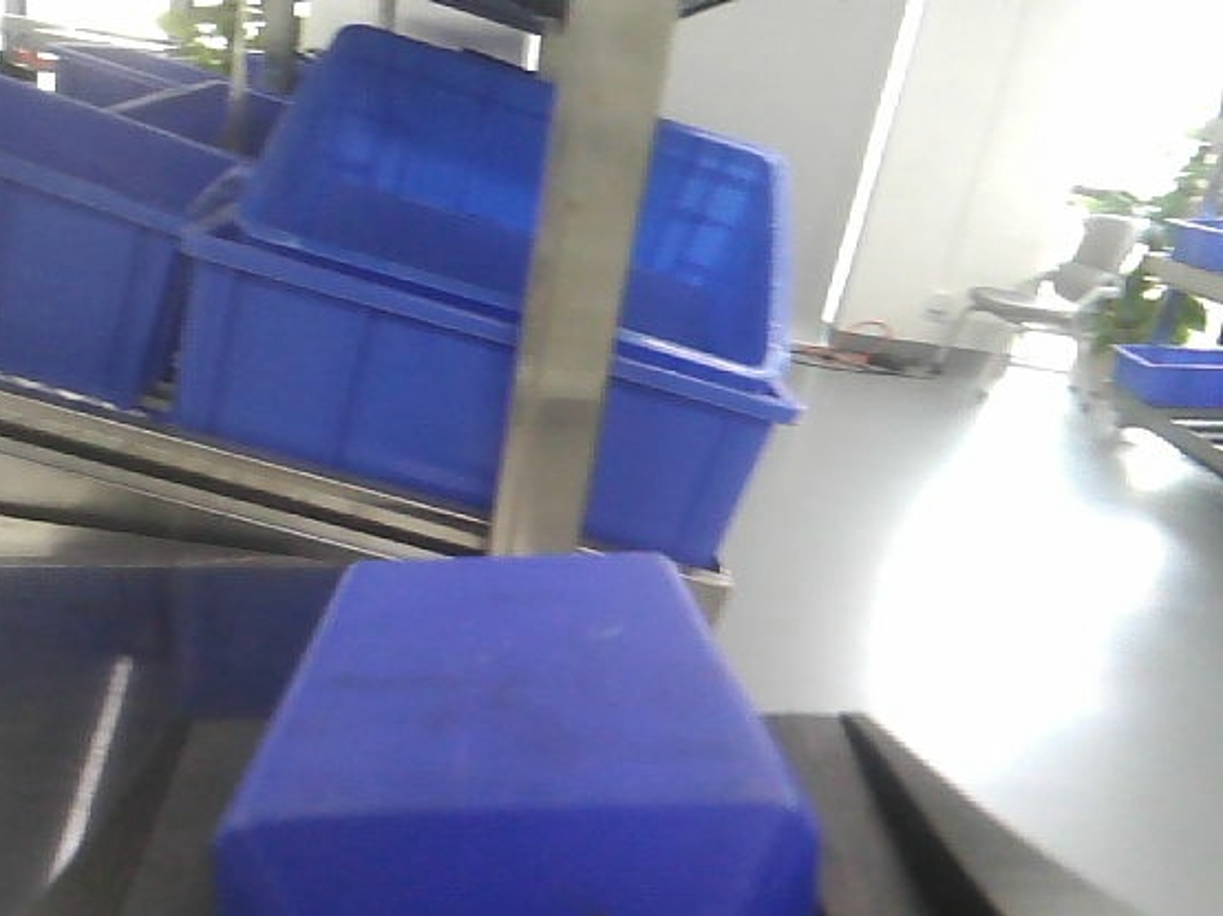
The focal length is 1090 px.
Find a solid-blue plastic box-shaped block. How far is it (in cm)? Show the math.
Pixel: (519, 833)
Endpoints: (230, 807), (809, 807)
Size in the image = 809 − 230 = 579 px
Actual size ≈ 4.0 cm
Distance from the camera = focal length × actual size ÷ size in the image = 1090 × 4.0 ÷ 579 = 7.5 cm
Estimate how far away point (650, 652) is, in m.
0.10
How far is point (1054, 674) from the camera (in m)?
2.13
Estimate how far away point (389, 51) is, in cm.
94.8
